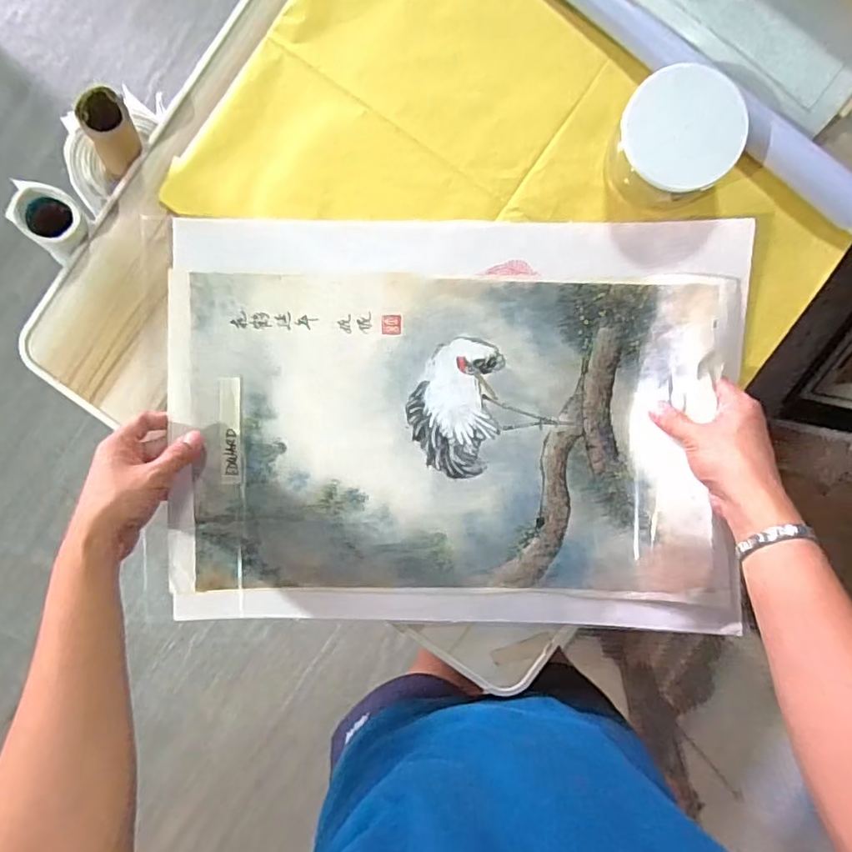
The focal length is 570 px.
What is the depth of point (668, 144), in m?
0.460
